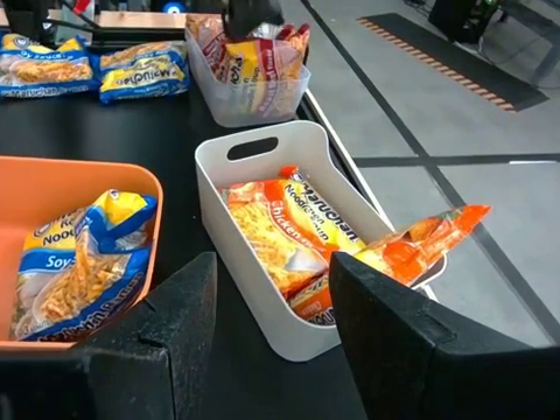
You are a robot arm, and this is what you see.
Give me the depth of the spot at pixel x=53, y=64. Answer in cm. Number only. 46.3
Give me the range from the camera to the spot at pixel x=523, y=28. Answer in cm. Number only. 310.3
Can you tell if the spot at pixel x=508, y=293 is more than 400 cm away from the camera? no
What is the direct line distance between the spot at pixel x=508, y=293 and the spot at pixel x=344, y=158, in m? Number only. 1.304
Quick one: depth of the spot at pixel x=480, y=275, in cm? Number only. 149.6
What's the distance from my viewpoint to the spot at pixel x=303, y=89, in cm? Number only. 47.5
